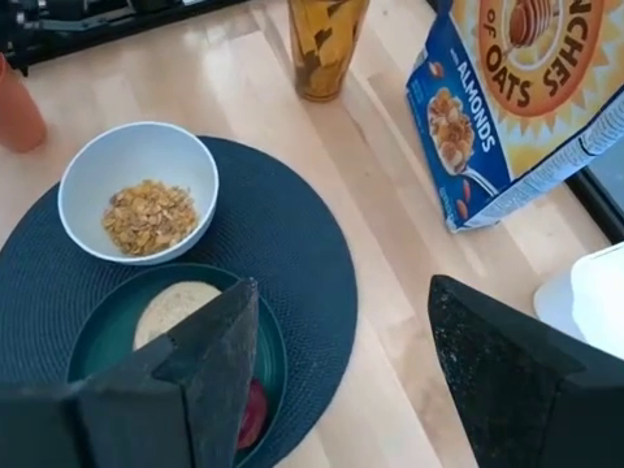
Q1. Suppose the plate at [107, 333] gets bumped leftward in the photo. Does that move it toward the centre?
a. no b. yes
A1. a

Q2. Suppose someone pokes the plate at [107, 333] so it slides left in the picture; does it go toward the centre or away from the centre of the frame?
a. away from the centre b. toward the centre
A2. a

